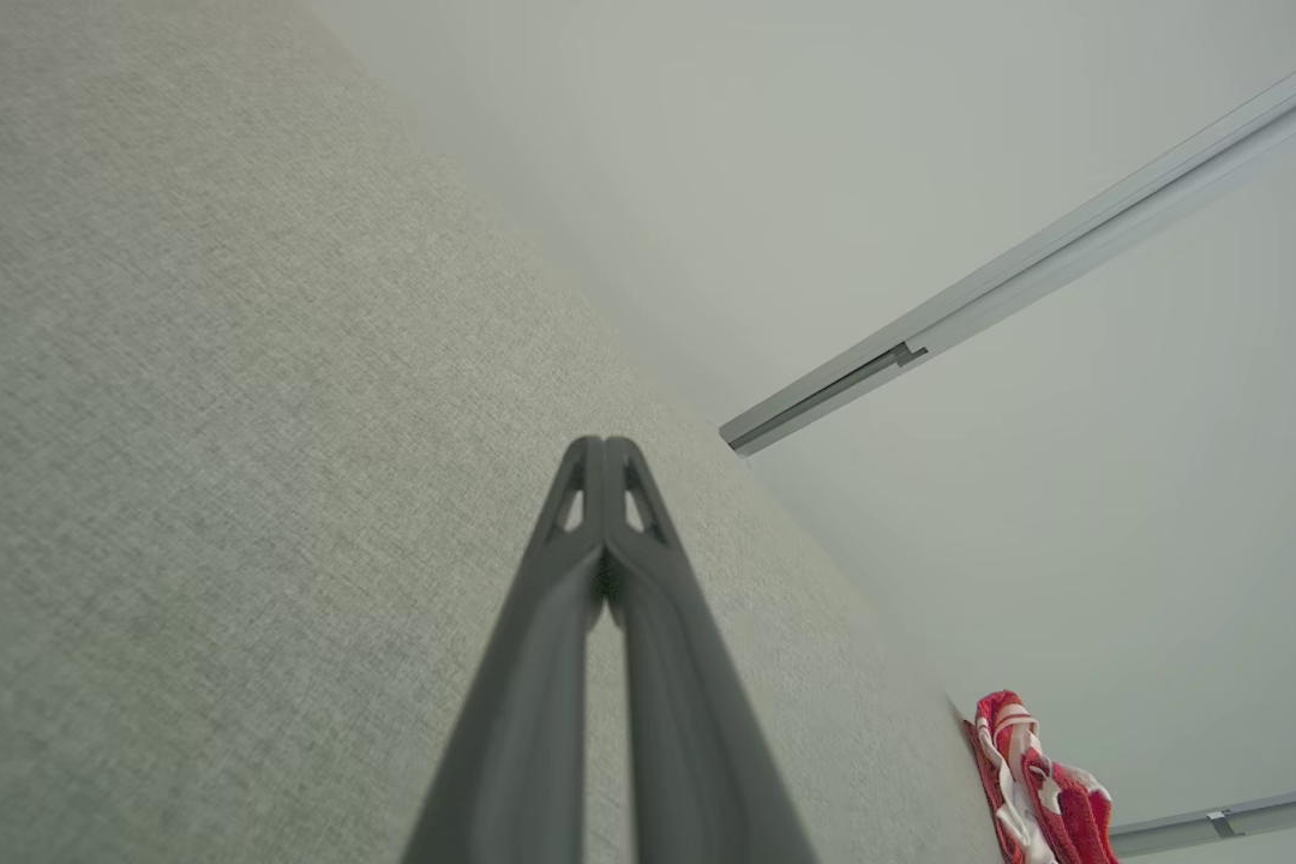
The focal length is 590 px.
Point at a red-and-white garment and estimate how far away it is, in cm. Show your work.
Location: (1048, 799)
Opposite edges: (987, 797), (1081, 770)
Apparent size = sqrt((1081 - 987)^2 + (797 - 770)^2) = 98 px
Actual size: about 7.9 cm
Depth = focal length * actual size / apparent size = 590 * 7.9 / 98 = 47.6 cm
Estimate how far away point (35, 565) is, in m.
0.132
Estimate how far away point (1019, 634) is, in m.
0.877
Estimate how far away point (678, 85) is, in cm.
60.1
